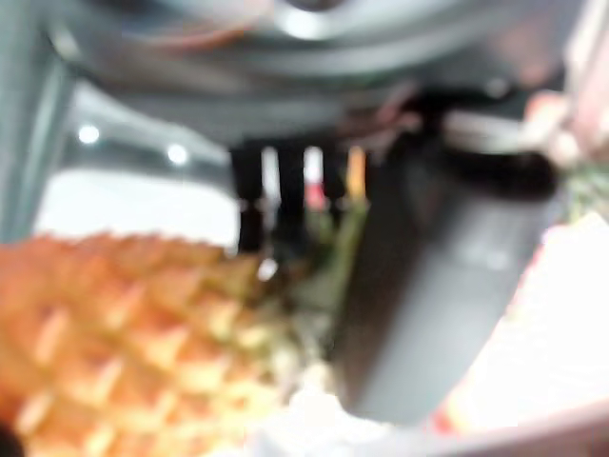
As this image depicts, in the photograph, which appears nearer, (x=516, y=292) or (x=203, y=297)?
(x=516, y=292)

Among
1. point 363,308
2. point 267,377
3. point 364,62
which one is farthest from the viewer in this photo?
point 267,377

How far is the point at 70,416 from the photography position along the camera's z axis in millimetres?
73

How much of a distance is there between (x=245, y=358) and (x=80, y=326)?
0.049 metres

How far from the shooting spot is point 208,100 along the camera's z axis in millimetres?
58

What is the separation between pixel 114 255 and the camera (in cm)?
9.9

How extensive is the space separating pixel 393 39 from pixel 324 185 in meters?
0.096

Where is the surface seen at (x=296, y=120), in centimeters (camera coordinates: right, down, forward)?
(-0.5, -2.7, 6.4)

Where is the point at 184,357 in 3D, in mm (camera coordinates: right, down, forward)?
(-42, 37, 89)

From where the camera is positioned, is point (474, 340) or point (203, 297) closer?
point (474, 340)

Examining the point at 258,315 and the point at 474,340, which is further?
the point at 258,315

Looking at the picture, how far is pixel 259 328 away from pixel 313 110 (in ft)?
0.245

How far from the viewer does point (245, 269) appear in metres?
0.113

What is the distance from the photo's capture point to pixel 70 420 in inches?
2.88

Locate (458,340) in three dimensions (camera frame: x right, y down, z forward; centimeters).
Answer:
(3.2, 2.3, 6.6)

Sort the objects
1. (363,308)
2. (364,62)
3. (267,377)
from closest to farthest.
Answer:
(364,62), (363,308), (267,377)

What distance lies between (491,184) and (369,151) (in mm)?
45

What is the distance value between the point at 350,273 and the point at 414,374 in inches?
1.19

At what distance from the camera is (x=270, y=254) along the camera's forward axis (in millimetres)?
124

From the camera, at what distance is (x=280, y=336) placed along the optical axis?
4.07 inches

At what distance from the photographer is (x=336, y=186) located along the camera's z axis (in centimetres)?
13.7

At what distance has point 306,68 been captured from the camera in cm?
5.2
